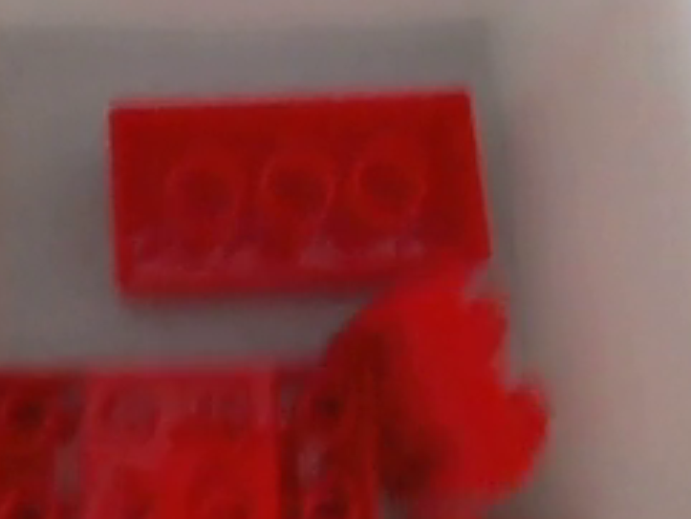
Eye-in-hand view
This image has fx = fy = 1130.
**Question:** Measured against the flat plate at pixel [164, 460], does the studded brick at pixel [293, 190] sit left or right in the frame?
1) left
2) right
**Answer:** 2) right

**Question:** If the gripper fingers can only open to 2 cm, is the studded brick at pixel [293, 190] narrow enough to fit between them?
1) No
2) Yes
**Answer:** 1) No

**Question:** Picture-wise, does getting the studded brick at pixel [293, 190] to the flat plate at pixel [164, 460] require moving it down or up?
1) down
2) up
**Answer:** 1) down

